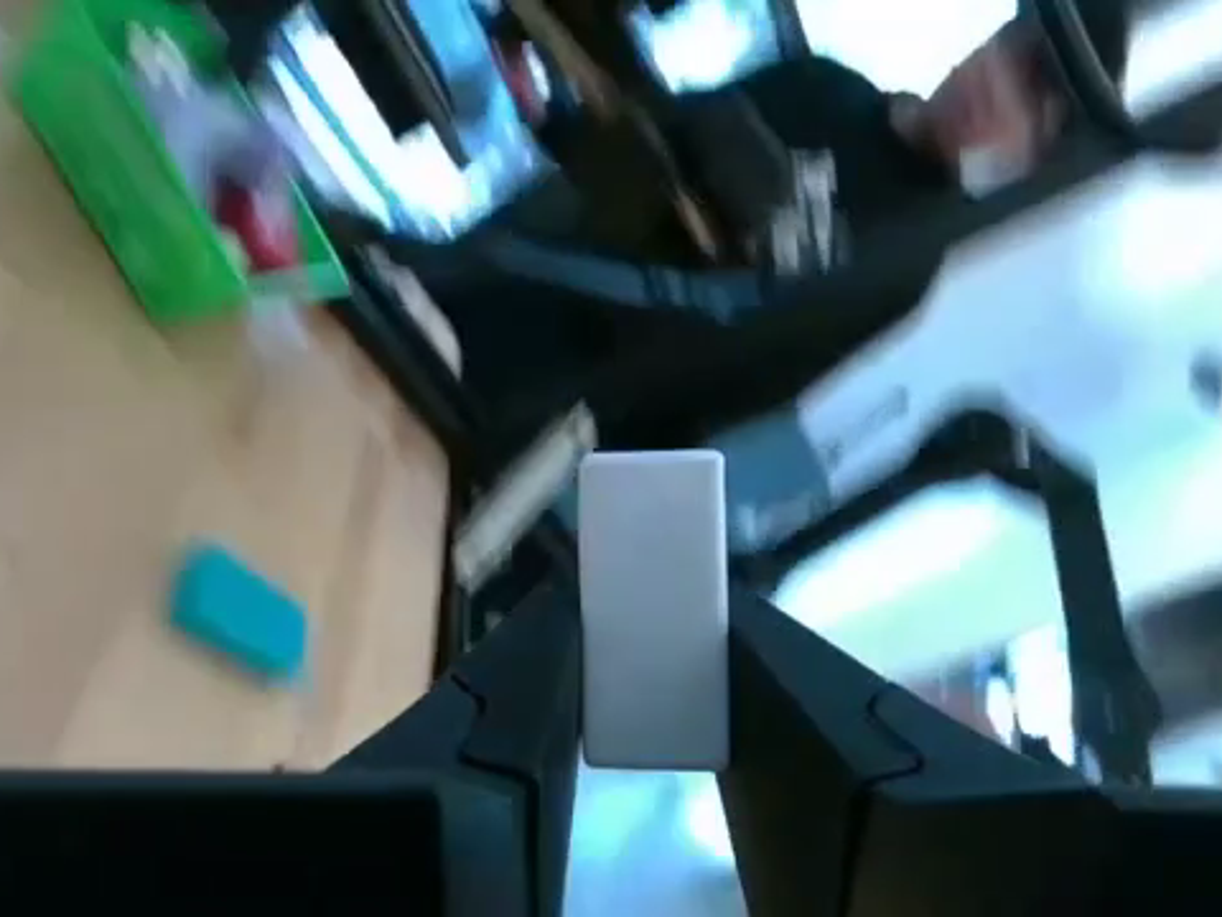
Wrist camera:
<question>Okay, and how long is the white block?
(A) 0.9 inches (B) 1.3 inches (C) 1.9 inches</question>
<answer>B</answer>
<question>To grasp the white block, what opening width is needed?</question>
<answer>0.6 inches</answer>
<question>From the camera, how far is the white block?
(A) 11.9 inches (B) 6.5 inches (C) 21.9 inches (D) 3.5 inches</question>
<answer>D</answer>
